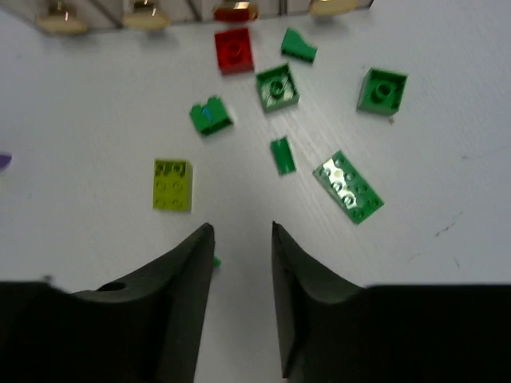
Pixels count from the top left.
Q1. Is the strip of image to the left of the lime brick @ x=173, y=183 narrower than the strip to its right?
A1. yes

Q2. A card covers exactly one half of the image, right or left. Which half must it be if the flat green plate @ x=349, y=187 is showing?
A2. left

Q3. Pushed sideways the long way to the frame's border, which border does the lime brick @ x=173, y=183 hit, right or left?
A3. right

